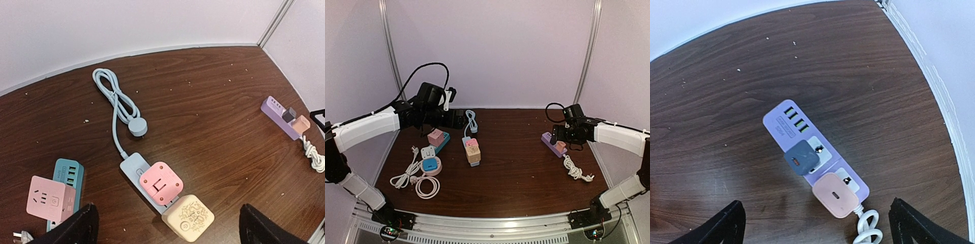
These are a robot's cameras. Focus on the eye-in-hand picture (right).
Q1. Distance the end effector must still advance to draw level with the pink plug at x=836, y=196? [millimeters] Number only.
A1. 42

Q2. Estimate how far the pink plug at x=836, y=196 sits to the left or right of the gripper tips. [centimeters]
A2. right by 1.7

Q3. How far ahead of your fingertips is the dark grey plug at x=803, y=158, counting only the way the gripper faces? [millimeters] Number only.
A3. 72

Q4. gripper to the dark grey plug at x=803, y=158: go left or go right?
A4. left

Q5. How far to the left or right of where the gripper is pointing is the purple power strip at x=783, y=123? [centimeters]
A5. left by 4.1

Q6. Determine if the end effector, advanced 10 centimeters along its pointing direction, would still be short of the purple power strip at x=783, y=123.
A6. Yes

